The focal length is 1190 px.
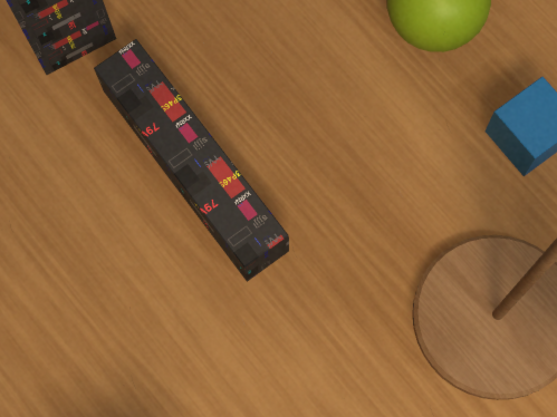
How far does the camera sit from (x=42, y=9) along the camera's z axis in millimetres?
829

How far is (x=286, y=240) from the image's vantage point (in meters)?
0.845

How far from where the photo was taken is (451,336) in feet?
2.795

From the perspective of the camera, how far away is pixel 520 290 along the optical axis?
0.757 m

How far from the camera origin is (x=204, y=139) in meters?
0.856

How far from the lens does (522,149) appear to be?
2.833 ft

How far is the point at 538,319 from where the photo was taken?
854 millimetres

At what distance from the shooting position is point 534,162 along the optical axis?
86.6 centimetres

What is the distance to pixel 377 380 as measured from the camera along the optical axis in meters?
0.858

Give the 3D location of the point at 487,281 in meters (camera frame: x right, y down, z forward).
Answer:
(0.149, 0.052, 0.862)

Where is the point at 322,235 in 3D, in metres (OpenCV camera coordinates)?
(0.032, 0.020, 0.887)
